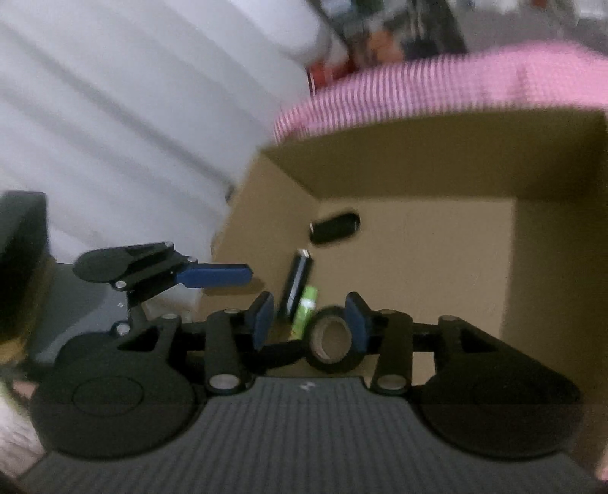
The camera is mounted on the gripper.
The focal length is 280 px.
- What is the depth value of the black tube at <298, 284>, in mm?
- It's roughly 304 mm from the lens.
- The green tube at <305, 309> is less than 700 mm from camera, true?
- yes
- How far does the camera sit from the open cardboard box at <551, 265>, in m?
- 0.172 m from the camera.
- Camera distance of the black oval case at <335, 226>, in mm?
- Estimated at 312 mm.
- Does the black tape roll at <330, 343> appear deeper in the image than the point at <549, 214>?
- yes
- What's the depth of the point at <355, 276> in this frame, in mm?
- The point at <355, 276> sits about 290 mm away.
